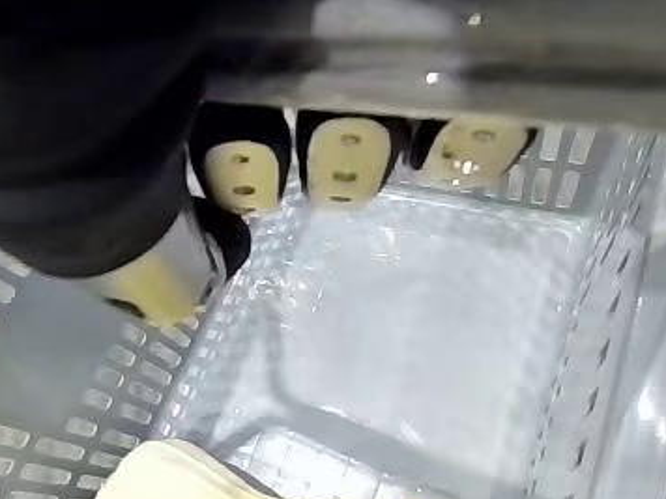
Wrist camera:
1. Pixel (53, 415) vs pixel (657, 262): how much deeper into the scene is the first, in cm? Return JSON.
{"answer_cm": 11}
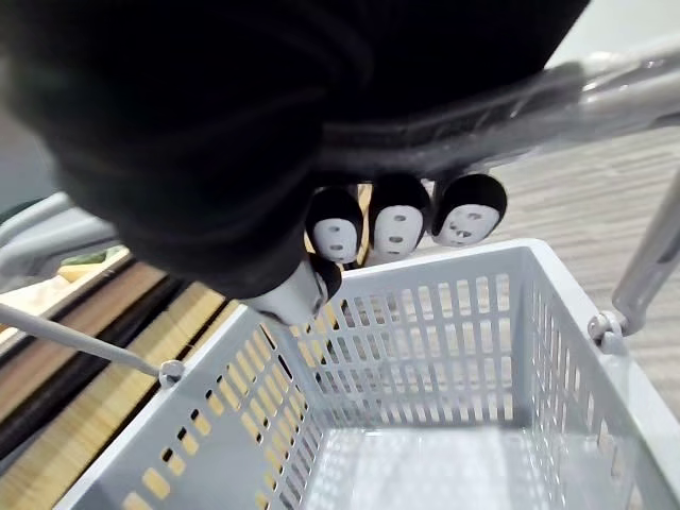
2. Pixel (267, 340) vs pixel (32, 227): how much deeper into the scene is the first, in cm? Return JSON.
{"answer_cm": 21}
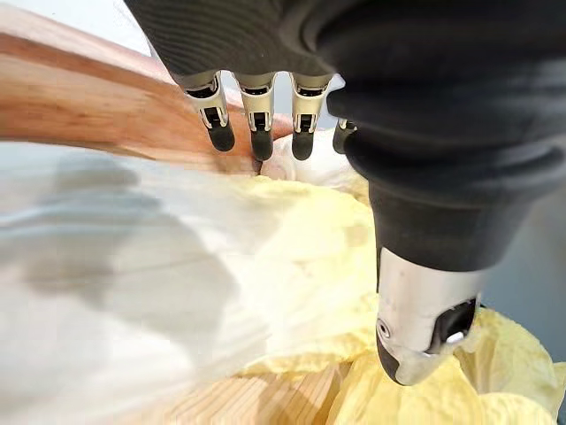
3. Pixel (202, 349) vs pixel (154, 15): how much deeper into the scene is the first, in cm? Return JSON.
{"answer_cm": 7}
